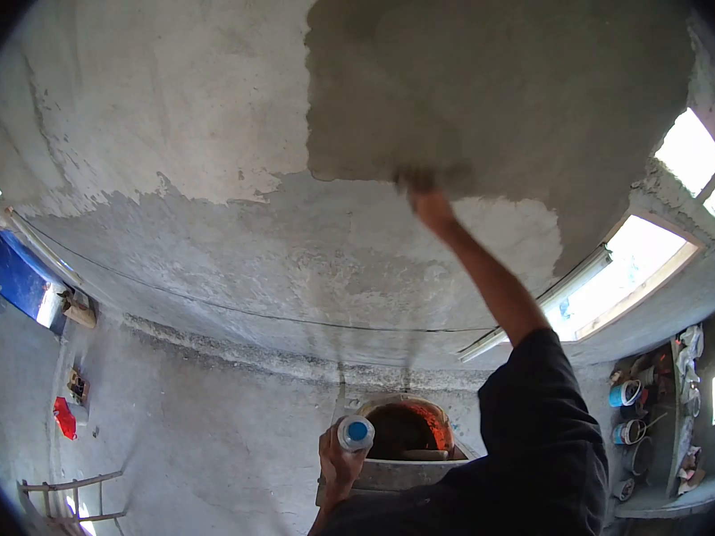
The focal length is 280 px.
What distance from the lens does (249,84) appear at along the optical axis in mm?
376

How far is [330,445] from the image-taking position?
41.3cm

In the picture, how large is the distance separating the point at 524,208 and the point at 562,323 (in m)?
1.561

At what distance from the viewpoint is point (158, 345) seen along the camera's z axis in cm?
215.4

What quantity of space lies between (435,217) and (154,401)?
2.771 metres

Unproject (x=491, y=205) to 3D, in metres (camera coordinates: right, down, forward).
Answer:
(0.312, -0.147, 0.576)

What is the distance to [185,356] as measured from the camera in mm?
2143

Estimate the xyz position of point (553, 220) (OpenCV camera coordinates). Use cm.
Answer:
(50.7, -12.2, 57.4)

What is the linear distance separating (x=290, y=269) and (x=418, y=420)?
2.107 ft

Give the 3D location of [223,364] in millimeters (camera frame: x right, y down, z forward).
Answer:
(-1211, 870, 2175)

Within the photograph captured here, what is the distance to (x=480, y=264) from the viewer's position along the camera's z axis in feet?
1.389

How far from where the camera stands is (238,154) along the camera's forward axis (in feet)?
1.732

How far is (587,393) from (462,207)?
302.7 centimetres

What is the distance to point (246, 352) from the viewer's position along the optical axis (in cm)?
221.6

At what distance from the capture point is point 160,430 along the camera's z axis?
166.3 centimetres

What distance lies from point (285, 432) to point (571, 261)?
2268 millimetres

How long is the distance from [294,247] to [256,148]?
36.4cm

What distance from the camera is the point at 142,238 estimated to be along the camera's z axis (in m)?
0.870
